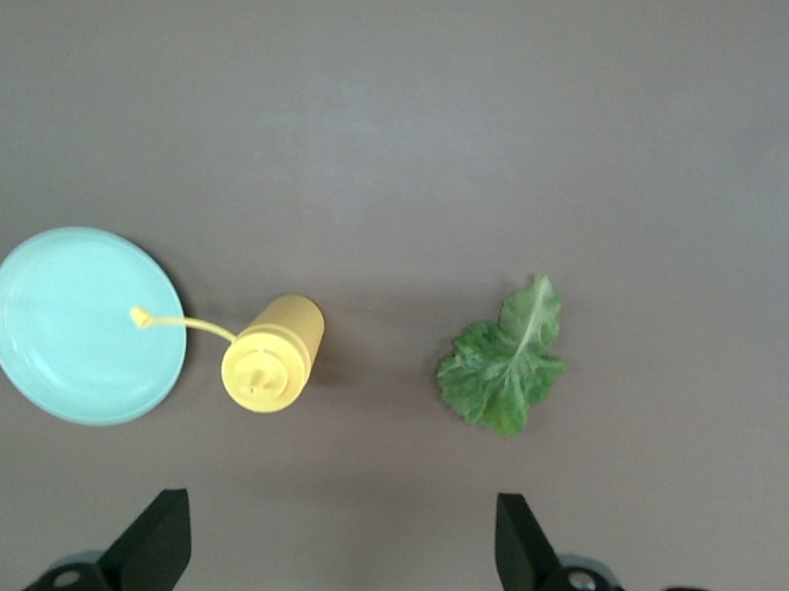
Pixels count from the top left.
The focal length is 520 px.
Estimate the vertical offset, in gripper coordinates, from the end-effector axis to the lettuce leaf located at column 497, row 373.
4.1 cm down
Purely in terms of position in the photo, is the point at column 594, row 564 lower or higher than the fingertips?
Lower
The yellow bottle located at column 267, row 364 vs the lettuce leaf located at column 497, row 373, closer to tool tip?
The yellow bottle
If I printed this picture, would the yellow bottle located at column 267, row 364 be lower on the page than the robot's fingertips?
No
